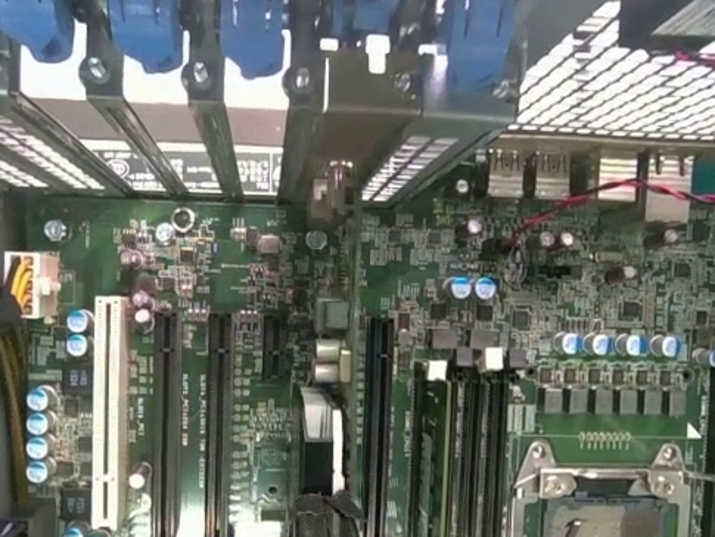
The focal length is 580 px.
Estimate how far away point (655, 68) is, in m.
0.137
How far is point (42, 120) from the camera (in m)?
0.134
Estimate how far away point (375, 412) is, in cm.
22.6
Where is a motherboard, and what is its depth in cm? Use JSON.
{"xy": [479, 357], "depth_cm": 22.1}
